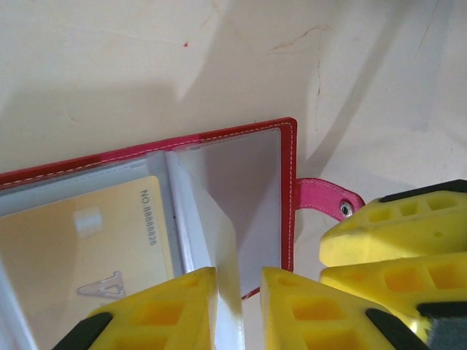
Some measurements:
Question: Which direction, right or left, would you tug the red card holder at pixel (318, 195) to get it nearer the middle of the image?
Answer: left

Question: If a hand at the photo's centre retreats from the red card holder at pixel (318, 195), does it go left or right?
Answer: left

